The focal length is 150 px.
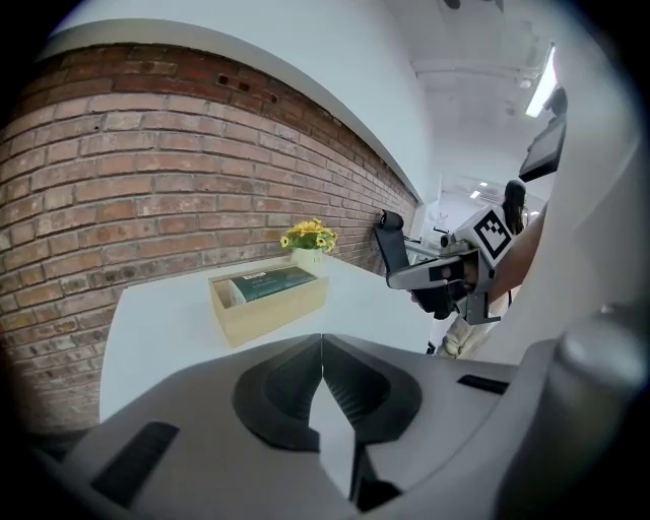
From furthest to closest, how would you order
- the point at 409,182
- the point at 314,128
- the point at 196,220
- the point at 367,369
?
the point at 409,182
the point at 314,128
the point at 196,220
the point at 367,369

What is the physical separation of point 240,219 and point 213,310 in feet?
1.056

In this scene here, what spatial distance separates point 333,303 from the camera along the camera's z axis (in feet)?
1.293

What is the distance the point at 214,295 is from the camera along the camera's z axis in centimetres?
23.7

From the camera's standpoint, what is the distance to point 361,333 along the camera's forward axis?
0.980 ft

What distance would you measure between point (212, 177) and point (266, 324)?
451 millimetres

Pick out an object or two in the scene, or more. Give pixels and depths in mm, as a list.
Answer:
- holder (274, 312): 259 mm

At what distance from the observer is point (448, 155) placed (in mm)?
2081

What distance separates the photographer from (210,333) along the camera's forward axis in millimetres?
232

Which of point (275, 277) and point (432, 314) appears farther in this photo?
point (432, 314)

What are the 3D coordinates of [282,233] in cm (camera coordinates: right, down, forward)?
(-17.4, -11.8, 64.0)

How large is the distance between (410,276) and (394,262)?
3.612 ft

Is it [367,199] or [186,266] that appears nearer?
[186,266]

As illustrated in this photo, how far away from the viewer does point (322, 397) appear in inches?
6.68

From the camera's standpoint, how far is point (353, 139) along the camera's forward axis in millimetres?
780

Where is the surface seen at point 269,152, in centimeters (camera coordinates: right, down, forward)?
(-19.6, -39.3, 47.6)

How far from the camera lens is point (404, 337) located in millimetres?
294

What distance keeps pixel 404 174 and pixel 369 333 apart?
1.489 metres
